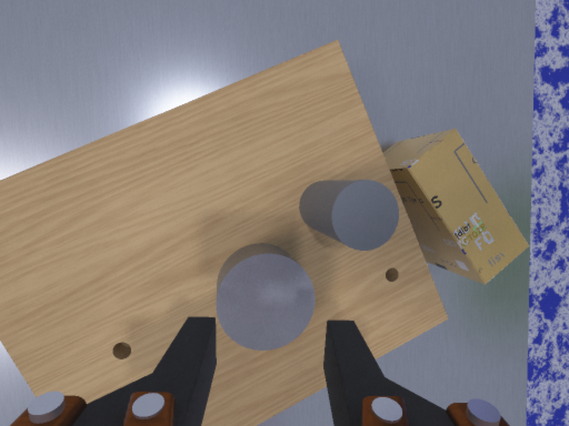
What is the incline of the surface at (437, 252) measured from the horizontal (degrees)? 90 degrees
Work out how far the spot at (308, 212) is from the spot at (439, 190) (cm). 8.3 centimetres
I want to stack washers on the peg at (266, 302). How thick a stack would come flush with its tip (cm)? 2.5 centimetres
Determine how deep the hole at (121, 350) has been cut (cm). 1.3 centimetres
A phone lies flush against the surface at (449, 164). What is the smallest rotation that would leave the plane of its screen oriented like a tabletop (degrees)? 0 degrees
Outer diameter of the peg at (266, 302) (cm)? 4.1 centimetres
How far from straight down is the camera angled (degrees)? 11 degrees
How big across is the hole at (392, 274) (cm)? 0.7 centimetres
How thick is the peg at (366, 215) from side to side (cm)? 2.5 centimetres
